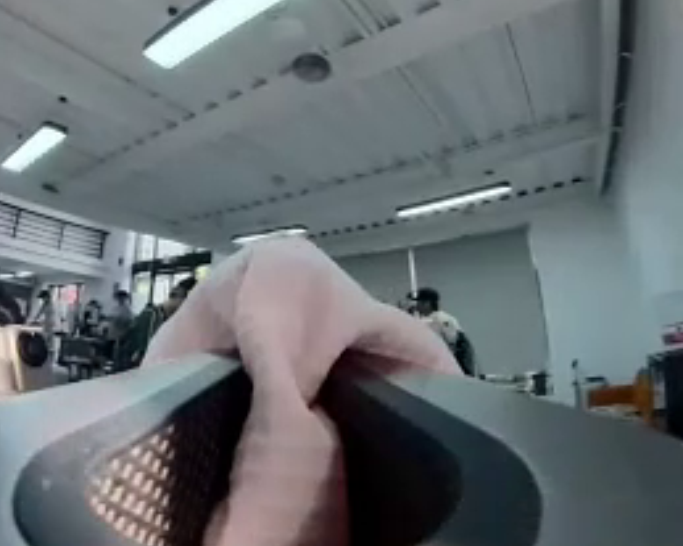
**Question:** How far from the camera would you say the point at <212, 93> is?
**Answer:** 8.2 ft

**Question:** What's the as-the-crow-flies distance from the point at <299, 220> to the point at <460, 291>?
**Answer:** 8.0 ft

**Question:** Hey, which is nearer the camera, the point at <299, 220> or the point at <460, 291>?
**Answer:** the point at <299, 220>

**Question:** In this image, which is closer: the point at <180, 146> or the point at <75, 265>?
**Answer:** the point at <180, 146>

